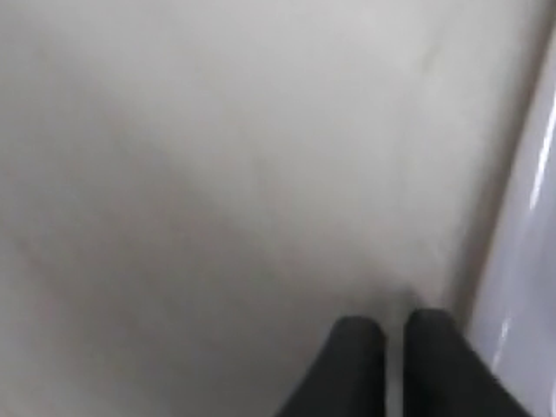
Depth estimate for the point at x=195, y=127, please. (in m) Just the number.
0.130
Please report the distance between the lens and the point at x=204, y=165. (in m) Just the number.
0.130
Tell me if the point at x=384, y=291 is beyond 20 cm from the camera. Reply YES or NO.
NO.
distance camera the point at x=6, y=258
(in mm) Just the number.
133
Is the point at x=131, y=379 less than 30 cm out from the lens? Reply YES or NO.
YES.
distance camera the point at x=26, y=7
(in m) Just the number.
0.128
